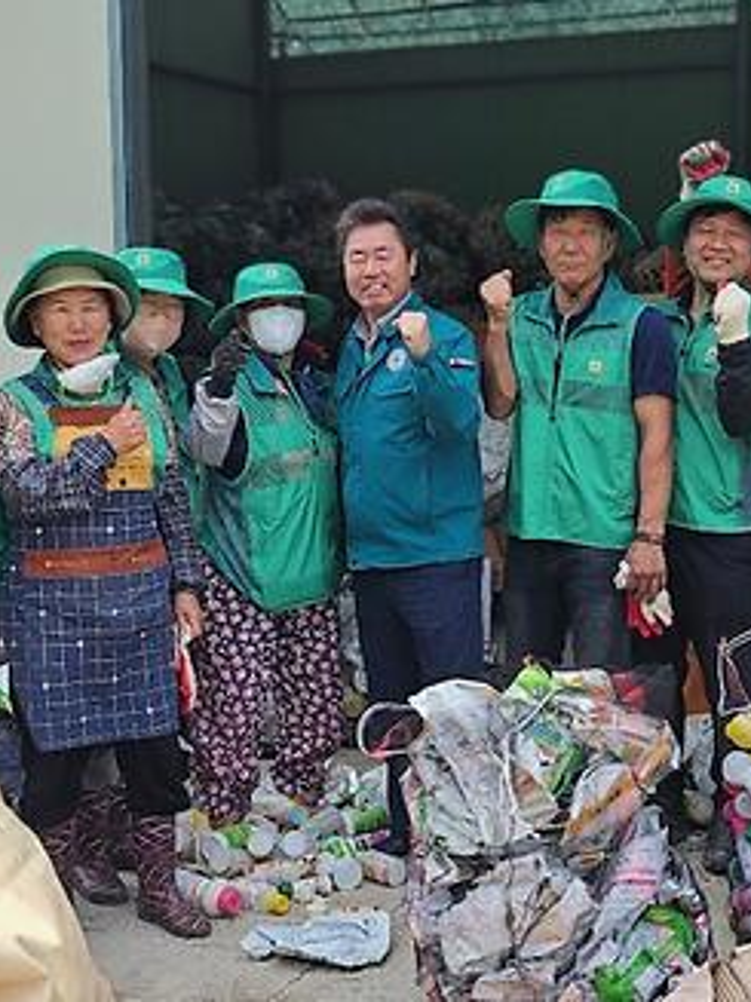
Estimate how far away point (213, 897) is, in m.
3.715
